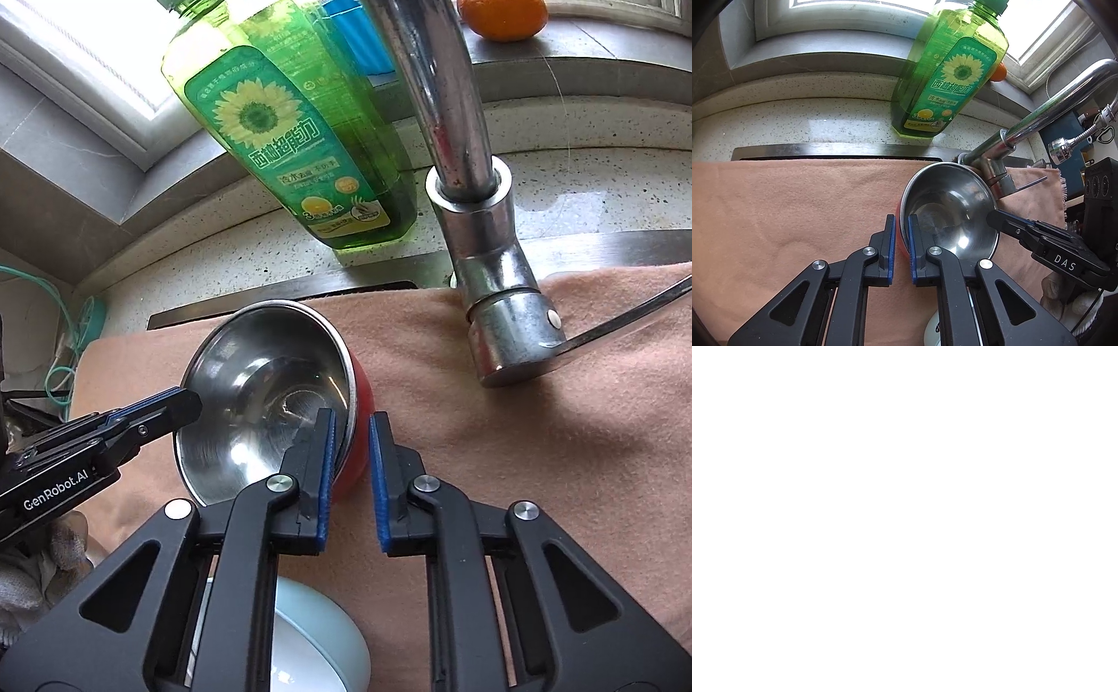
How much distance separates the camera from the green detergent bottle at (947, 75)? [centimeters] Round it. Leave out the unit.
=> 14
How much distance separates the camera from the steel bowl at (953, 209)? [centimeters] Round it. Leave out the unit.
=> 17
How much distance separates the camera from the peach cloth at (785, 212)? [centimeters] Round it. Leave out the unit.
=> 14
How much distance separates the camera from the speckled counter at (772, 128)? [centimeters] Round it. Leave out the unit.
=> 19
